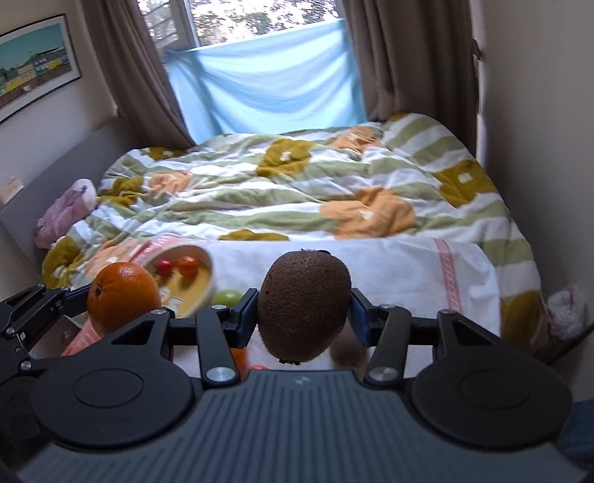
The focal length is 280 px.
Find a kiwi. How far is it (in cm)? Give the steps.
Location: (304, 297)
Opposite edges: (258, 303), (347, 310)
Apparent size = √((347 − 258)² + (310 − 303)²) = 89 px
Real size ≈ 4.0 cm
Depth = focal length × real size / apparent size = 280 × 4.0 / 89 = 12.6 cm
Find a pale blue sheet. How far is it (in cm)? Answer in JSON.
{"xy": [293, 79], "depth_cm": 141.8}
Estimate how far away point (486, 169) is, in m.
1.147
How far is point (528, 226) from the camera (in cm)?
78.4
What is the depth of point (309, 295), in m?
0.115
